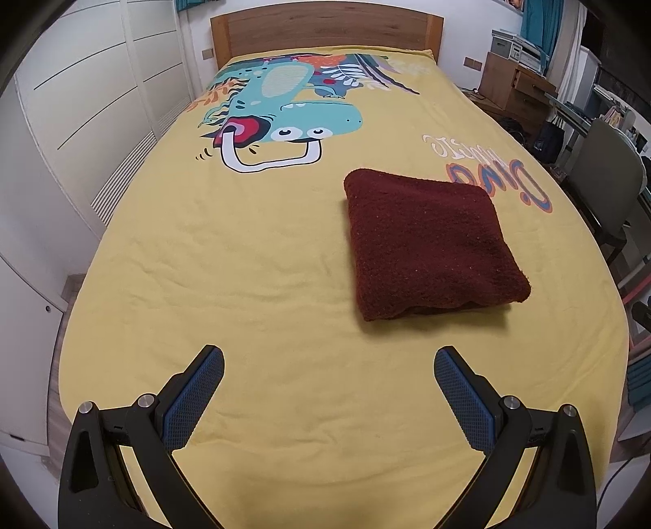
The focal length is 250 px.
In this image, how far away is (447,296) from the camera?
0.901 ft

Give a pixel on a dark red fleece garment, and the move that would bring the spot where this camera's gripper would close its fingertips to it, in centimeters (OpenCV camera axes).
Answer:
(427, 240), offset (13.0, -7.8, 18.0)

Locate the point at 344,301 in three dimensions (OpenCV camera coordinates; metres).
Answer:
(0.021, 0.039, 0.348)

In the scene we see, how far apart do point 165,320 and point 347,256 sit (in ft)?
1.01

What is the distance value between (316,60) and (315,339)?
1.45 meters

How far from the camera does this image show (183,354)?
305 mm

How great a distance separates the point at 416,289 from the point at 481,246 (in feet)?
0.43

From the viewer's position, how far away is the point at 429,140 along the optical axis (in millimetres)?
584

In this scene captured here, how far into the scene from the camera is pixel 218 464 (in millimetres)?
226

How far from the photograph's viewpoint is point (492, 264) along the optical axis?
0.29 m

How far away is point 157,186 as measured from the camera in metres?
0.52

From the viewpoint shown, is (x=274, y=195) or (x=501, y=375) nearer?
(x=501, y=375)

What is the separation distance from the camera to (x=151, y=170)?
0.57 m

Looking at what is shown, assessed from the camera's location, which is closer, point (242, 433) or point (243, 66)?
point (242, 433)

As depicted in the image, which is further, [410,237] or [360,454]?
[410,237]

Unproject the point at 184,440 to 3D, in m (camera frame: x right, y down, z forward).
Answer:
(-0.052, 0.060, 0.064)

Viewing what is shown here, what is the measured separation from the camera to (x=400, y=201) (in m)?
0.34

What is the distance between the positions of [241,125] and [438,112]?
69.8 centimetres

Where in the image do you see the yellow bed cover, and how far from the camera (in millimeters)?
(244, 265), 381 millimeters

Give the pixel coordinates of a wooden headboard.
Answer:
[326,28]
